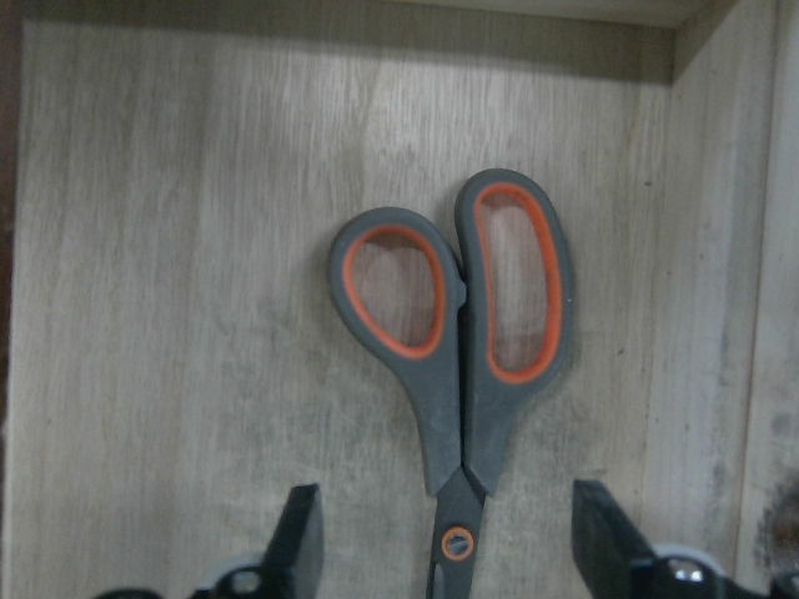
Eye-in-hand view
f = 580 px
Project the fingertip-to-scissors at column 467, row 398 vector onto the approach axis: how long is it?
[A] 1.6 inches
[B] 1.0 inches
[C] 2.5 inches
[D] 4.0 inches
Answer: B
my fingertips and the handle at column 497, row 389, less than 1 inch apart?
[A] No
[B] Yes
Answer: A
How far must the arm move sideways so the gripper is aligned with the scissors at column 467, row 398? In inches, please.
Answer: right by 0.3 inches
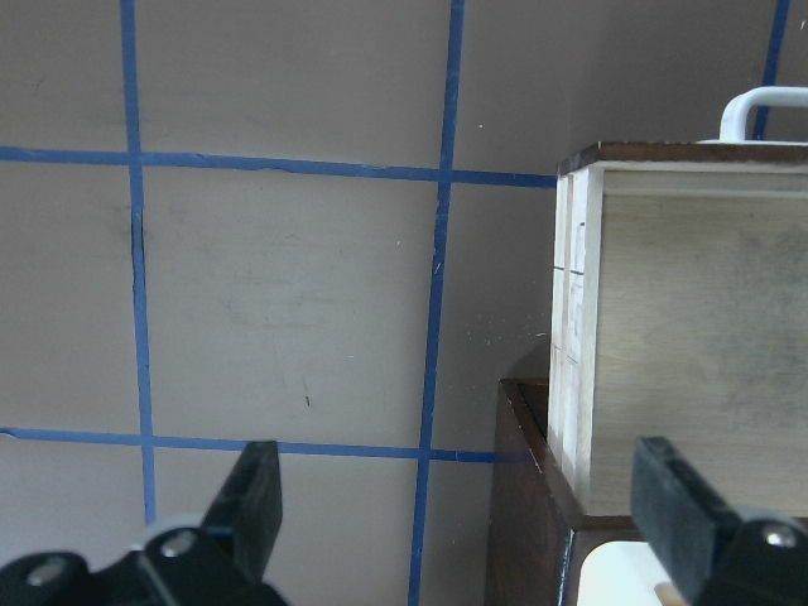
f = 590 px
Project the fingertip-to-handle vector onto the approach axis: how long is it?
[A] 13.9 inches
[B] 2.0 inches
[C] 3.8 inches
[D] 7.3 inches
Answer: D
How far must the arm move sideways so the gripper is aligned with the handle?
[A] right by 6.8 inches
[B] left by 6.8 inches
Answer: A
